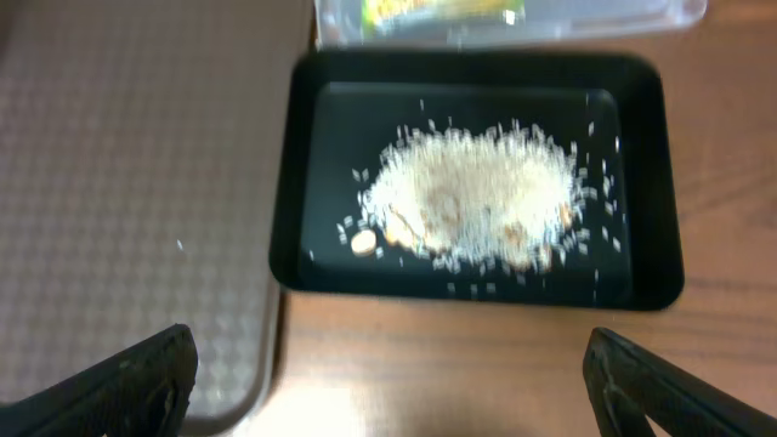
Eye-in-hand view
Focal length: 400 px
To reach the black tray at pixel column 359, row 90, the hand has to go left.
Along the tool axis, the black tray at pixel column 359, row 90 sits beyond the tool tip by 10.7 inches.
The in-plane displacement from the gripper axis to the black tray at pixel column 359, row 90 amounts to 0.9 inches left and 1.2 inches up.
